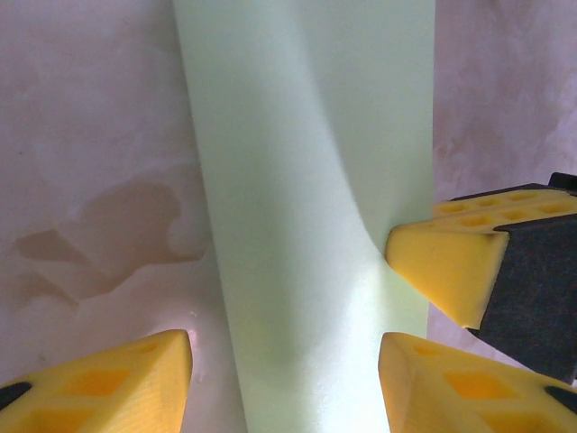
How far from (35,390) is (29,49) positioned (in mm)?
72

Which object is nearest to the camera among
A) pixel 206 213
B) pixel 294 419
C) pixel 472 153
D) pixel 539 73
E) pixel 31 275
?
pixel 31 275

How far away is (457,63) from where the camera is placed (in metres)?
0.175

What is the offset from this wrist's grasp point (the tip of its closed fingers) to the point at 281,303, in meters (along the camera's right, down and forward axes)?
(-0.001, -0.005, 0.030)

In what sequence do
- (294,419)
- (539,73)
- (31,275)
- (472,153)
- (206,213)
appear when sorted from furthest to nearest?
(539,73) → (472,153) → (294,419) → (206,213) → (31,275)

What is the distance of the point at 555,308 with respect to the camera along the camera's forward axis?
0.345ft

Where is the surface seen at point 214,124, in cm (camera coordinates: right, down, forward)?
(-2.0, -2.9, 10.6)

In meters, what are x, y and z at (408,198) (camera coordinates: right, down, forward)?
(0.049, -0.008, 0.137)

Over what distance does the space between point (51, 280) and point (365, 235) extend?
0.100 m

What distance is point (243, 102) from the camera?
4.31 inches

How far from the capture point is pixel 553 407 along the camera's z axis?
0.189ft

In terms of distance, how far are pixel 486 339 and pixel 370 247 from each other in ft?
0.156

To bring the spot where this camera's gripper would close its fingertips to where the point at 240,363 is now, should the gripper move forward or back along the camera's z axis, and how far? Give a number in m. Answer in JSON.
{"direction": "forward", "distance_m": 0.028}

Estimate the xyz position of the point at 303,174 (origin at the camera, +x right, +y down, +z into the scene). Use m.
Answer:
(0.007, -0.015, 0.119)

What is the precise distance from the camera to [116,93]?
9.0 centimetres

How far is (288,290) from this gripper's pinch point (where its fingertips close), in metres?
0.031

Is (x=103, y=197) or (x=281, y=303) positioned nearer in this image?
(x=103, y=197)

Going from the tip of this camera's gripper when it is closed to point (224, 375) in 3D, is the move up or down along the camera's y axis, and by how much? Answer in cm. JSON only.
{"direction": "down", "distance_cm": 1.8}

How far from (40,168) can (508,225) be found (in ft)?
0.430

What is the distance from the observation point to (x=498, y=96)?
0.202 metres

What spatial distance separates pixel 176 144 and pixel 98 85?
0.078ft

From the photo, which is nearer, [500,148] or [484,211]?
[484,211]

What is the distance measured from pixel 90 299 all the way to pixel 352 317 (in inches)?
3.54

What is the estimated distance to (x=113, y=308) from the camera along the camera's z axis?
0.314ft

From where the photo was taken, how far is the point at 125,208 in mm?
95

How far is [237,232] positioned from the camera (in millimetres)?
115
